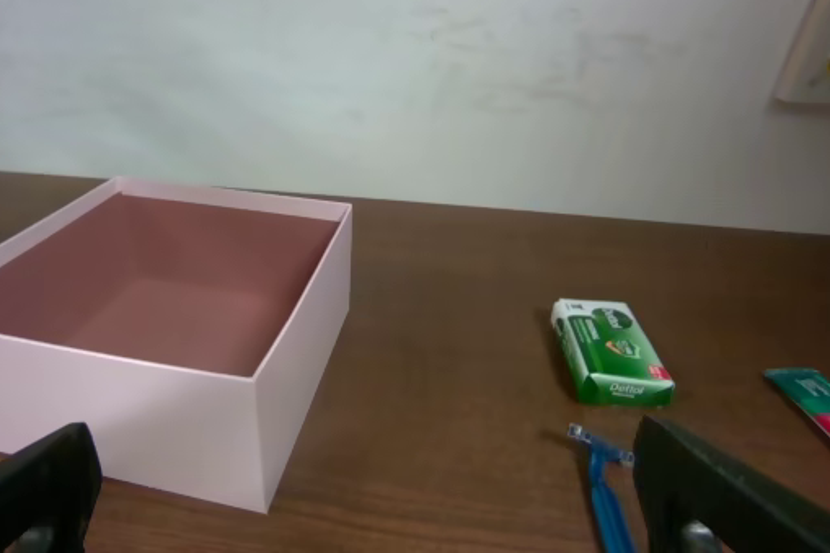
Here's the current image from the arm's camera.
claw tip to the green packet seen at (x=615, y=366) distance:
0.300 meters
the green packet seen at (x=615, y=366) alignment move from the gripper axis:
right by 0.168 meters, then down by 0.134 meters
